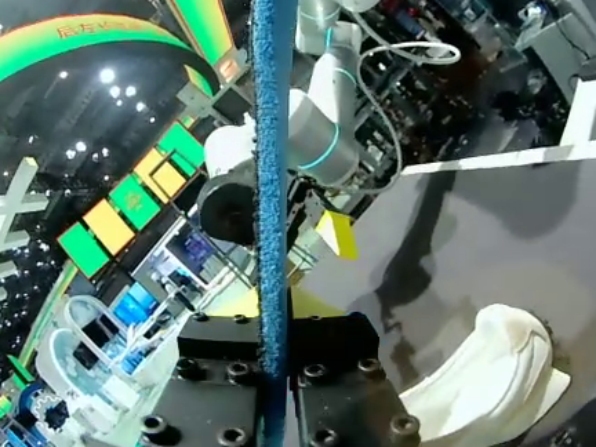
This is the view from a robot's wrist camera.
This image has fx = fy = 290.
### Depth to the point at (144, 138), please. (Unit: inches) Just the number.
239

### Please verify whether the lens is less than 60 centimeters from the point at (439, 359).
Yes.

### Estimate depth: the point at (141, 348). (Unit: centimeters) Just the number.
444

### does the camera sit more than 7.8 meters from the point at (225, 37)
No.

